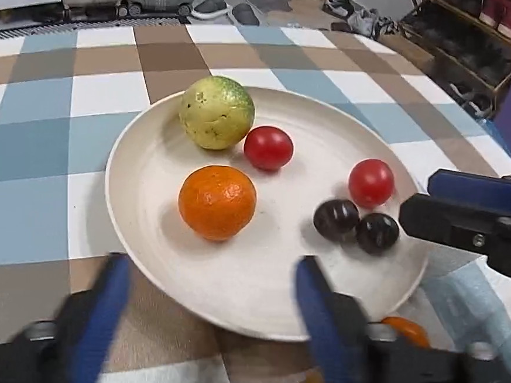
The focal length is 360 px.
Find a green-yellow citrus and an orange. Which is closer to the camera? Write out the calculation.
Green-yellow citrus: at (216, 113), depth ≈ 21.8 cm
Orange: at (218, 202), depth ≈ 17.4 cm
Depths: 17.4 < 21.8
Answer: orange
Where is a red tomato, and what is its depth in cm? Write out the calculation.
Pixel: (267, 148)
Edges: (245, 137), (290, 160)
Span in pixels = sqrt((290 - 245)^2 + (160 - 137)^2) = 51 px
True span ≈ 3.3 cm
Depth = focal length * true span / span in pixels = 360 * 3.3 / 51 = 23.3 cm
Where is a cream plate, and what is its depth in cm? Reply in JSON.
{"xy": [158, 129], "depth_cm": 23.9}
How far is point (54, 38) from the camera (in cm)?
36.4
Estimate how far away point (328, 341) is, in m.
0.08
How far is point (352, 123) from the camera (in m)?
0.26
